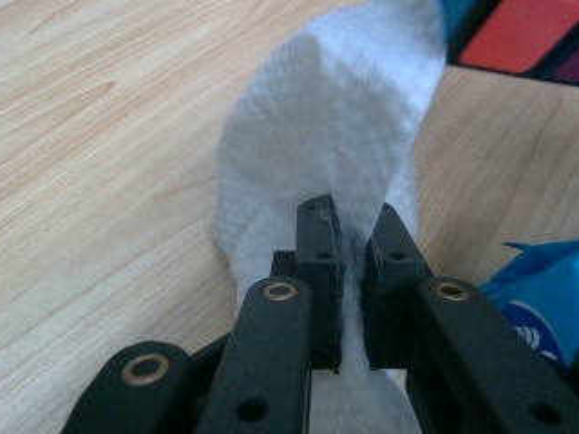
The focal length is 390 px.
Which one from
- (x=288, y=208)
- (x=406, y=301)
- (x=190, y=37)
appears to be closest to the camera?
(x=406, y=301)

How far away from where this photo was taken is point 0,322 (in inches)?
5.01

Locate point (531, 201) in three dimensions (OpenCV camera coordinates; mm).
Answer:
(108, -7, 171)

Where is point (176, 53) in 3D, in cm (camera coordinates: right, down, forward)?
(-5.3, -7.7, 18.6)

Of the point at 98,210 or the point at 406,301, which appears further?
the point at 98,210

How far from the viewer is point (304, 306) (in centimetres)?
6.7

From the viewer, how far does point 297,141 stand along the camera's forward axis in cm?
8.9

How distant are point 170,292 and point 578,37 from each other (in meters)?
0.13

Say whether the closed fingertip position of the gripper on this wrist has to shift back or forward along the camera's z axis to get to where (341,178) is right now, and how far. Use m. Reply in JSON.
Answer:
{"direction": "back", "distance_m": 0.028}

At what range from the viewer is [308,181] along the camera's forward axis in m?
0.09

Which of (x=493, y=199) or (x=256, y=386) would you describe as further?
(x=493, y=199)

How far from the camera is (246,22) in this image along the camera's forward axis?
0.657ft

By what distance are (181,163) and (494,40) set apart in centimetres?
12.4

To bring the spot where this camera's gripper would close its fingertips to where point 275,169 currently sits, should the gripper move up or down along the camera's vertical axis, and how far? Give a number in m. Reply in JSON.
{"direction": "up", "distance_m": 0.020}

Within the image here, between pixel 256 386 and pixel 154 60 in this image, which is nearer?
pixel 256 386

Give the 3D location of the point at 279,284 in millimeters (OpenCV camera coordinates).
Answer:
(-2, 13, 73)

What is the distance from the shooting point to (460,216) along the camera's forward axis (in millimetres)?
163

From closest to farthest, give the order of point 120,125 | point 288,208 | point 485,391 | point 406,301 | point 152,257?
point 485,391 < point 406,301 < point 288,208 < point 152,257 < point 120,125

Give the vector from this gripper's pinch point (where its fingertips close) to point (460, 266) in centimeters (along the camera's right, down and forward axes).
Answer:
(5.4, 1.2, 4.0)

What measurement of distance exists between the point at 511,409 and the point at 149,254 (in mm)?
124

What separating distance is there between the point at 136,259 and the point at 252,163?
0.07m

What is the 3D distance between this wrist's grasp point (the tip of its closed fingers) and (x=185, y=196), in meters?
0.07

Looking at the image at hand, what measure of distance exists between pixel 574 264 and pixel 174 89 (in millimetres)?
162

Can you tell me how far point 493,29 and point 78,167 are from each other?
147 mm

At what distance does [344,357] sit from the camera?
0.262 ft

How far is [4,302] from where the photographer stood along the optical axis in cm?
13.0

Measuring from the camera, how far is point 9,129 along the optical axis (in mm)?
158
